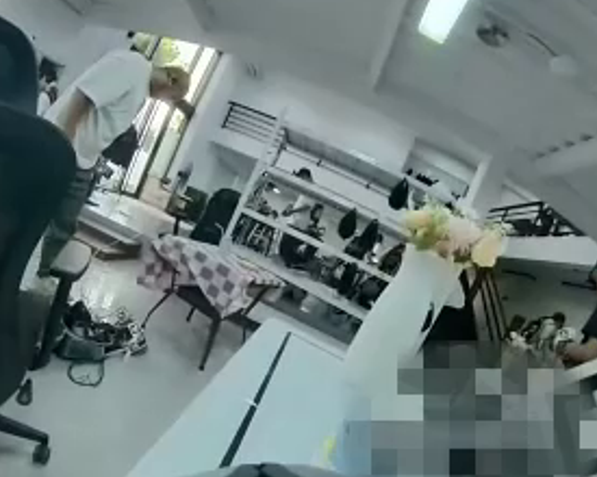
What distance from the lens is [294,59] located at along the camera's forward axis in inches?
136.94

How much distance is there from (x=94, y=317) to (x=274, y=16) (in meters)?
3.174

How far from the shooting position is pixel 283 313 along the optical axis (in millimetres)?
3384

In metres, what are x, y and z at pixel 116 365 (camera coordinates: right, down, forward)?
(-0.935, 0.631, 1.431)

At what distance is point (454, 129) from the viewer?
11.045 feet

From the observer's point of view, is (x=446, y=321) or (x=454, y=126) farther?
(x=446, y=321)

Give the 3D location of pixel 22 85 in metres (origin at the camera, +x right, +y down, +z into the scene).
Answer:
(-0.387, -0.246, 0.375)

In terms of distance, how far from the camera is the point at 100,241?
3183 mm

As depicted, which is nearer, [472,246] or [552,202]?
[472,246]

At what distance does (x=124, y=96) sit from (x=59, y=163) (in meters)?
1.388

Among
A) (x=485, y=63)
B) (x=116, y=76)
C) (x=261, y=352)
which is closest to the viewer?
(x=261, y=352)

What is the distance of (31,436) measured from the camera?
2.201 ft

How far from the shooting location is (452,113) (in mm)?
3371

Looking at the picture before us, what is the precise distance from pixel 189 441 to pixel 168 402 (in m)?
1.429

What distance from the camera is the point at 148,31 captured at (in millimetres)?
3612

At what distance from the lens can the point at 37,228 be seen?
40.9cm

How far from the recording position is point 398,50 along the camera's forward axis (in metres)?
2.889

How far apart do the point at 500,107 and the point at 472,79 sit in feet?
1.338

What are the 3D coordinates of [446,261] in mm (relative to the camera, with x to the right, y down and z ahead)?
(220, 29, 479)

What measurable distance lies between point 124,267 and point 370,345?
9.930 feet

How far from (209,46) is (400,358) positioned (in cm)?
409.3

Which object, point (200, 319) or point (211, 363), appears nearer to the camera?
point (211, 363)

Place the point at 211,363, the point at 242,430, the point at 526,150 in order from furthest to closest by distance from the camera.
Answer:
the point at 526,150, the point at 211,363, the point at 242,430
